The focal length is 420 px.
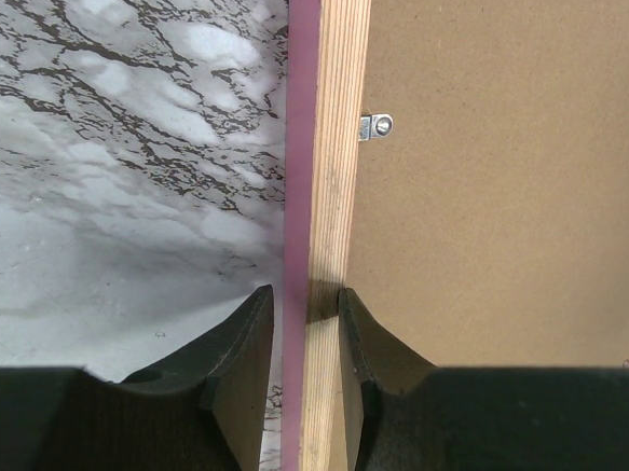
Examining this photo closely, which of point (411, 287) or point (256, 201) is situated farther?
point (411, 287)

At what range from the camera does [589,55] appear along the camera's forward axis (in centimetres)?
17.2

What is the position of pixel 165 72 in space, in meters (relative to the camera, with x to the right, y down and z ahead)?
(-0.040, -0.044, 0.114)

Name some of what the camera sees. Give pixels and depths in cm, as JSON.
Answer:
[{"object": "small silver turn clip", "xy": [374, 126], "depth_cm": 14.2}]

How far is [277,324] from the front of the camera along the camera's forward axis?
167 mm

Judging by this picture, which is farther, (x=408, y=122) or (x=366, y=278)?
(x=366, y=278)

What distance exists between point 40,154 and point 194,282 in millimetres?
59

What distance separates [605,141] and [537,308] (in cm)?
9.7

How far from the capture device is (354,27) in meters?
0.119

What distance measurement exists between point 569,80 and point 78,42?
0.178m

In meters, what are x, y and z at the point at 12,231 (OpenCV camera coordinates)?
(-0.080, -0.001, 0.113)

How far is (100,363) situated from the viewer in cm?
14.0

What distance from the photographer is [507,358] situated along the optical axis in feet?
0.818

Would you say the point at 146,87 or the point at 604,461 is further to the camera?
the point at 146,87

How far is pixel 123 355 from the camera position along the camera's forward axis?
143 millimetres

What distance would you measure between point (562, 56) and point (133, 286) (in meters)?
0.182

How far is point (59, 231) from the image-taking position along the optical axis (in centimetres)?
11.9

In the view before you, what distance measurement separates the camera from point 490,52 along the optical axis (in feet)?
0.492
